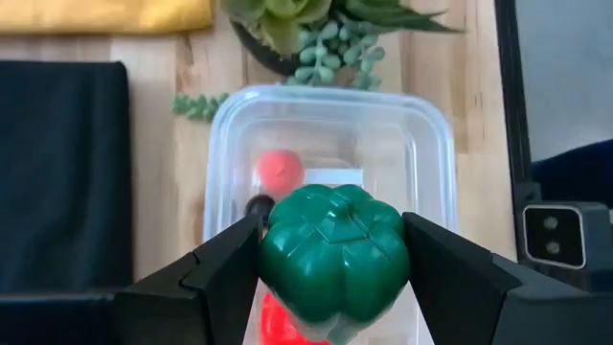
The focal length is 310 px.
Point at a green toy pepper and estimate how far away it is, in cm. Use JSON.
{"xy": [335, 254], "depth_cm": 8.4}
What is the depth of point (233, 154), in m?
0.151
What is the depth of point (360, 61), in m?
0.194
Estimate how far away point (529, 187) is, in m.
0.265
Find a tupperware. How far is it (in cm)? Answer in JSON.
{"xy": [369, 139], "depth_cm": 25.1}
